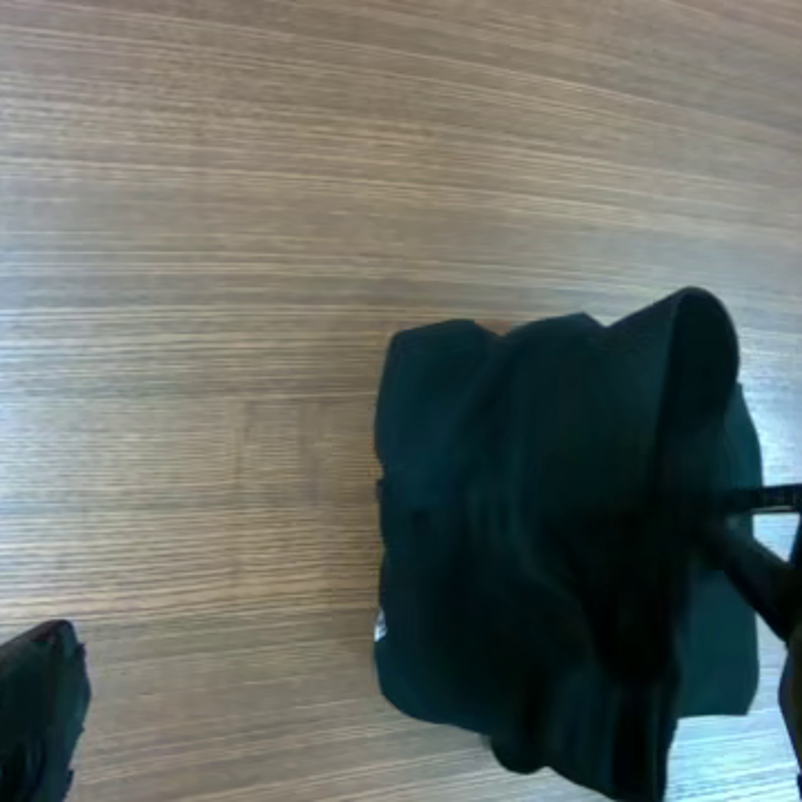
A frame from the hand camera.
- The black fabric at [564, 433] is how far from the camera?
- 344 millimeters
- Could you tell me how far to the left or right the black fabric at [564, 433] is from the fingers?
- Right by 59 millimeters
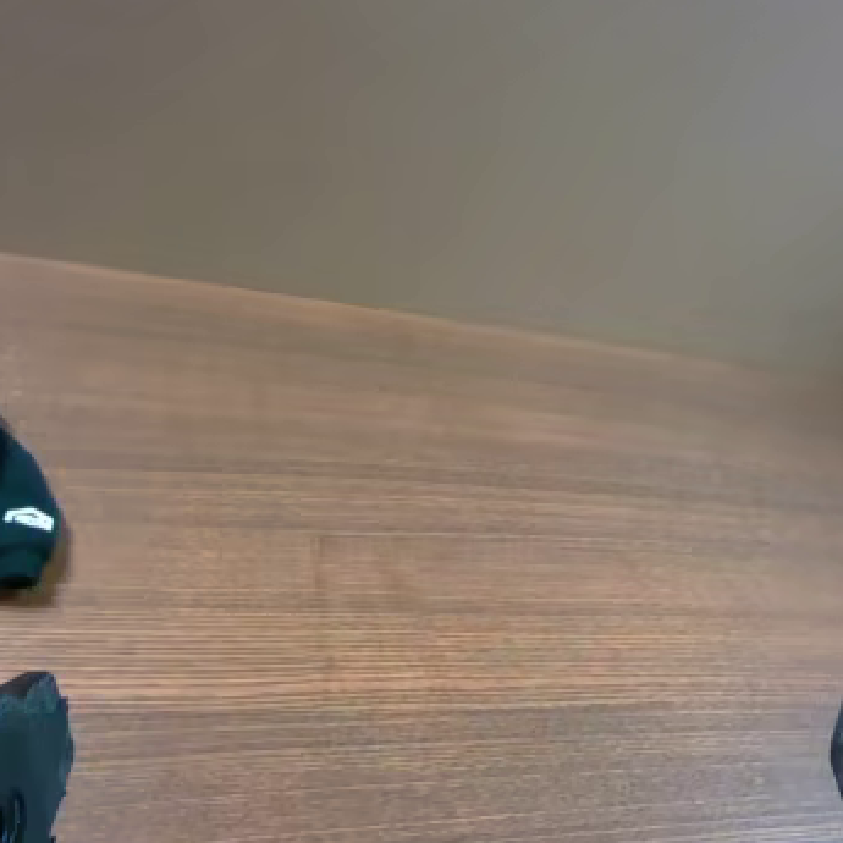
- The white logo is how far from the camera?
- 310 millimeters
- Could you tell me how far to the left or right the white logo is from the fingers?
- Left by 173 millimeters
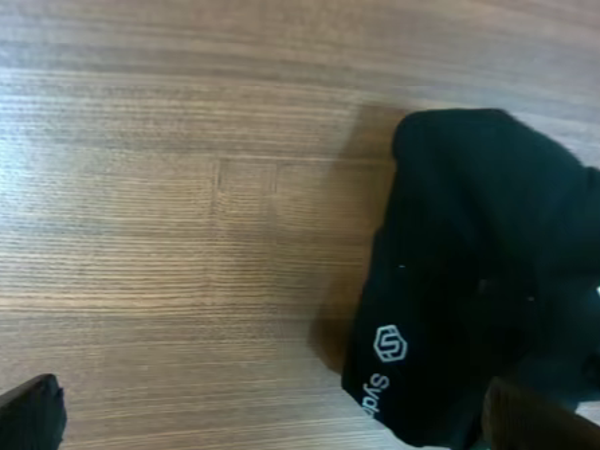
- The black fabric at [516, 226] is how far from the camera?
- 254 millimeters
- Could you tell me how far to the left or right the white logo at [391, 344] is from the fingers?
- Right by 72 millimeters
